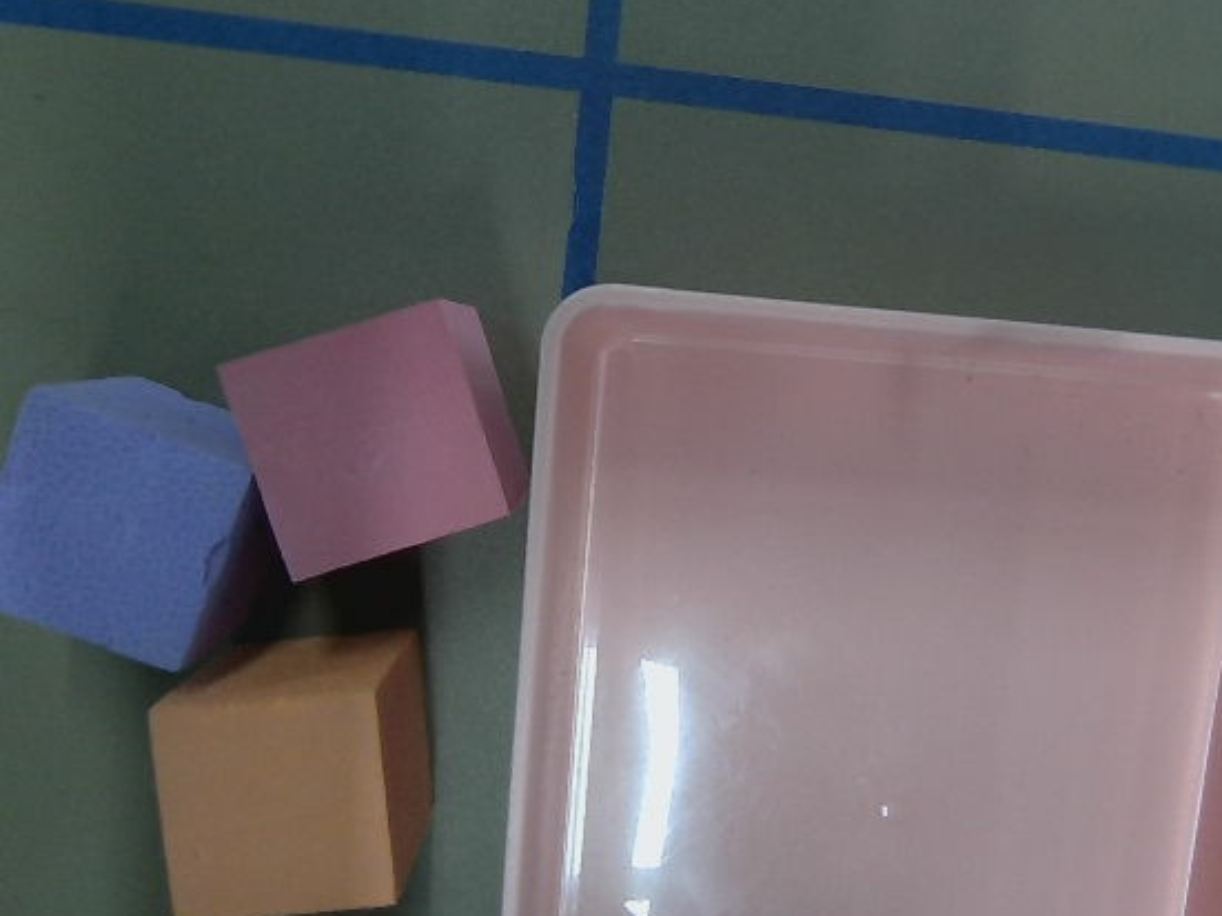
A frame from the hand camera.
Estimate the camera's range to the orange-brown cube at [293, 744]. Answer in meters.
approx. 0.275 meters
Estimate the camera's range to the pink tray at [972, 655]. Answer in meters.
approx. 0.344 meters
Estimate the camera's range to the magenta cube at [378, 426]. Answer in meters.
approx. 0.262 meters
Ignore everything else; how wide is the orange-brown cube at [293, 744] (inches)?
approx. 3.0 inches
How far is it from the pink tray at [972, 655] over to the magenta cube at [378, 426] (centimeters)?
approx. 20.5 centimeters
